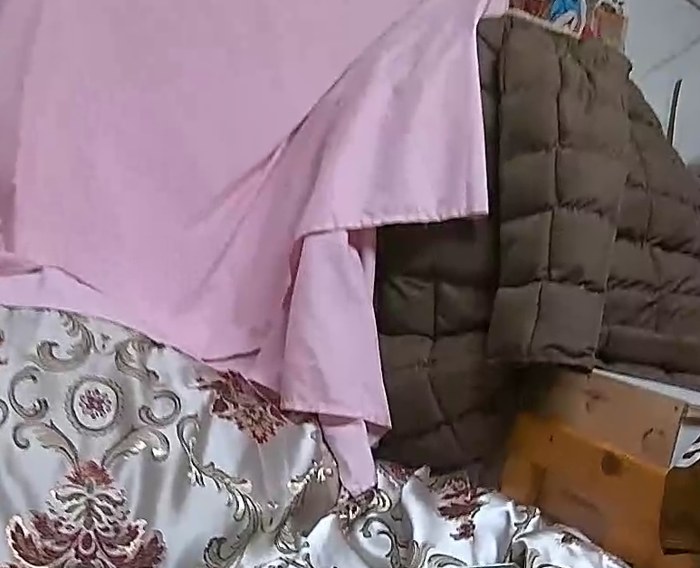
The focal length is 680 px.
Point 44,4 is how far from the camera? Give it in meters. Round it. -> 0.96 meters
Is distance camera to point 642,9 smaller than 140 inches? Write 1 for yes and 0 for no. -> 1
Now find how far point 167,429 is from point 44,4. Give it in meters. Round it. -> 0.75 meters
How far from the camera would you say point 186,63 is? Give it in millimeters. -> 1071 millimeters
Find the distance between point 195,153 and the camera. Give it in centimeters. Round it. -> 108 centimeters
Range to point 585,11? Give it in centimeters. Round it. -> 143 centimeters
